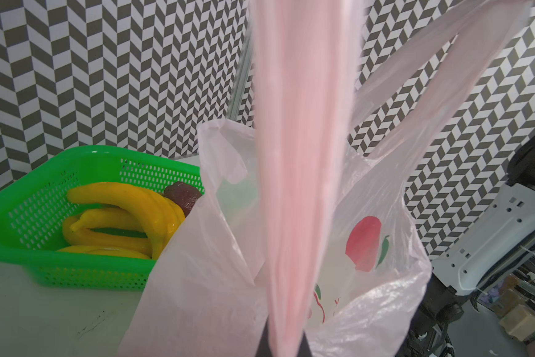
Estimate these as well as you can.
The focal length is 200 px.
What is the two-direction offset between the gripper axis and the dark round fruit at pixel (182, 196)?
0.186 m to the left, then 0.103 m down
